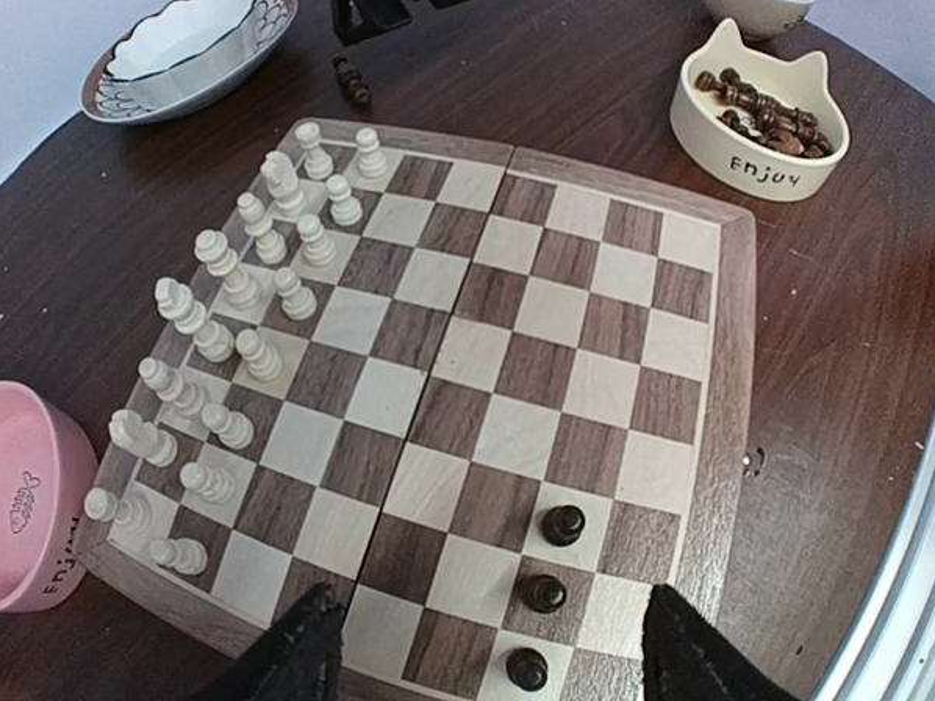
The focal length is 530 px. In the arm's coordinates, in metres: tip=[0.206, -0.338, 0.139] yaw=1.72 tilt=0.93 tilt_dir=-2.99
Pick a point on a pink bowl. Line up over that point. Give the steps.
Pink bowl: at (33, 457)
Spot straight below the gripper: (493, 610)
Gap right in the image ≈ -0.261 m
Gap up in the image ≈ 0.046 m
Image right, in the arm's axes = (cos(yaw), sin(yaw)) = (cos(1.72), sin(1.72)) = (-0.149, 0.989)
Image up, in the arm's axes = (-sin(yaw), cos(yaw)) = (-0.989, -0.149)
Move = gap right × image right + gap up × image up = -0.261 × (-0.149, 0.989) + 0.046 × (-0.989, -0.149) = (-0.007, -0.265) m
Target = tip + move = (0.206, -0.338) + (-0.007, -0.265) = (0.199, -0.603) m
Distance to move = √((-0.007)² + (-0.265)²) = 0.265 m
Lined up already (within 0.02 m)? 0.265 ≥ 0.02, so no
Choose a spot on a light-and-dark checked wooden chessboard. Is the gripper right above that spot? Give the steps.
Light-and-dark checked wooden chessboard: at (524, 345)
Spot straight below the gripper: (493, 610)
Gap right in the image ≈ 0.014 m
Gap up in the image ≈ 0.111 m
Image right, in the arm's axes = (cos(yaw), sin(yaw)) = (cos(1.72), sin(1.72)) = (-0.149, 0.989)
Image up, in the arm's axes = (-sin(yaw), cos(yaw)) = (-0.989, -0.149)
Move = gap right × image right + gap up × image up = 0.014 × (-0.149, 0.989) + 0.111 × (-0.989, -0.149) = (-0.112, -0.003) m
Target = tip + move = (0.206, -0.338) + (-0.112, -0.003) = (0.094, -0.341) m
Distance to move = √((-0.112)² + (-0.003)²) = 0.112 m
Lined up (within 0.02 m)? 0.112 ≥ 0.02, so no
